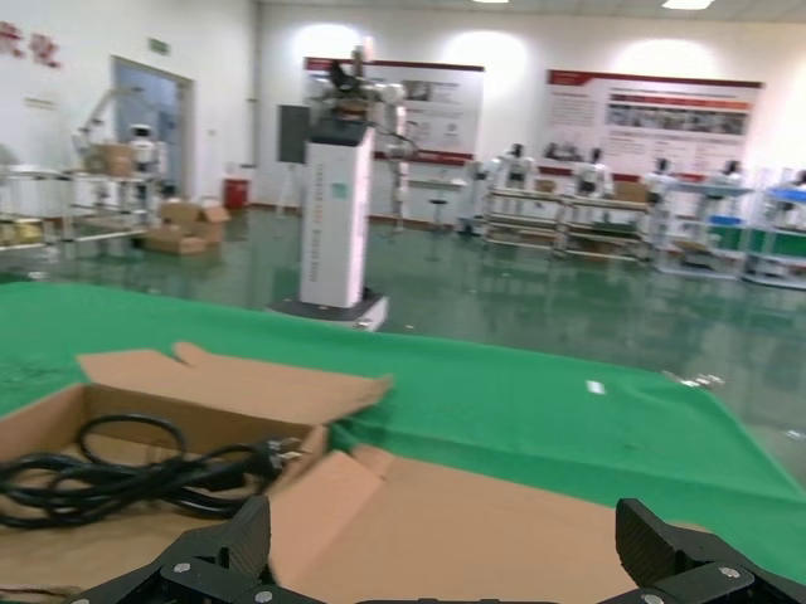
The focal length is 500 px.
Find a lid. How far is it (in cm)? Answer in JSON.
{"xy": [272, 390], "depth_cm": 56.9}
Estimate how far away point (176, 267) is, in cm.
421.3
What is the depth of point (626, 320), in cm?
367.6
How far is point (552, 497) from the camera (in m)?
0.44
